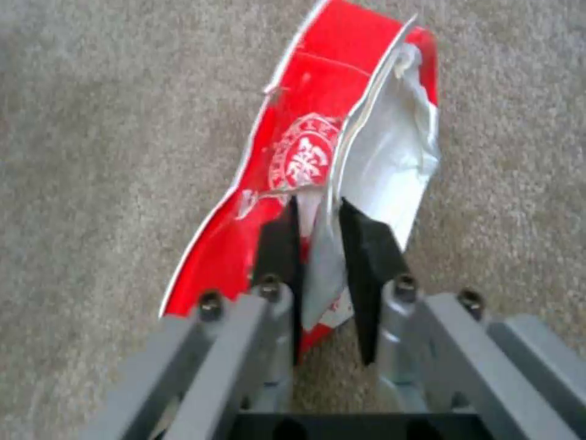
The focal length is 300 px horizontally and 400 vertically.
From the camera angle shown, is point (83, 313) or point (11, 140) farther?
point (11, 140)

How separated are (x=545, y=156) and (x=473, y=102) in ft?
0.151

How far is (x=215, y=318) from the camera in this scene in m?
0.081

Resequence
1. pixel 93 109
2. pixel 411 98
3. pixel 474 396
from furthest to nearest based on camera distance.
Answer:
pixel 93 109 > pixel 411 98 > pixel 474 396

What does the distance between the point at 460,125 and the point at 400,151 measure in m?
0.070

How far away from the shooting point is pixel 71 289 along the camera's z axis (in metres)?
0.188

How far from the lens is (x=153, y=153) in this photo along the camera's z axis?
0.704ft

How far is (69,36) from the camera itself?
0.274 m

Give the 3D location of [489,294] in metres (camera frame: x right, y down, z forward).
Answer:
(0.101, 0.028, 0.152)

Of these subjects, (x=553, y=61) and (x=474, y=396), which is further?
(x=553, y=61)

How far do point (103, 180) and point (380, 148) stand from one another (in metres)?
0.192

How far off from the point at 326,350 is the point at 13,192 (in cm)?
24.6

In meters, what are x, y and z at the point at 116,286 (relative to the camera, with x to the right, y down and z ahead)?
(-0.110, 0.031, 0.184)

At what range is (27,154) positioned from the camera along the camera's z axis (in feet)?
0.762

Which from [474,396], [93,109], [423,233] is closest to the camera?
[474,396]

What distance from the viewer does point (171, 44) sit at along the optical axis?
25.0 centimetres

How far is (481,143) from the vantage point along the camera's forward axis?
0.181 m

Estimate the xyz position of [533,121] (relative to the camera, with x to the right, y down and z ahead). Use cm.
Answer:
(14.6, -4.6, 18.1)

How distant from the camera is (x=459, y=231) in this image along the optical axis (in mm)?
166

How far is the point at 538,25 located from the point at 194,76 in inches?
9.80

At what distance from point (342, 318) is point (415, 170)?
0.220 feet

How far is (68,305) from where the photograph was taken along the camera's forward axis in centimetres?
18.4
